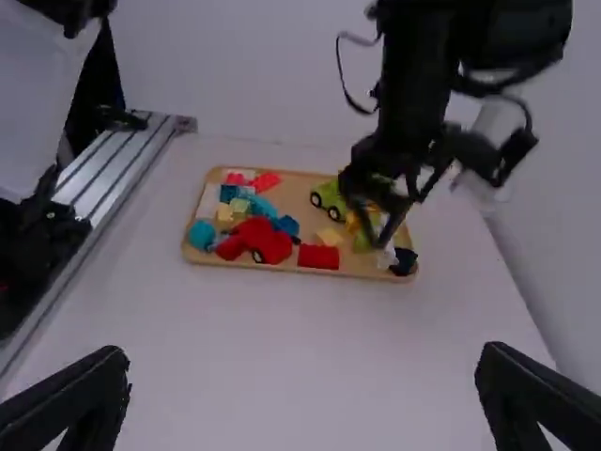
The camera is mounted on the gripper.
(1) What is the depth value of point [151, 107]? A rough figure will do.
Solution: About 83 centimetres.
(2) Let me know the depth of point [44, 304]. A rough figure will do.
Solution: About 45 centimetres.
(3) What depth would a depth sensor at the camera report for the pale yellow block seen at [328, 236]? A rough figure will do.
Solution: About 61 centimetres.
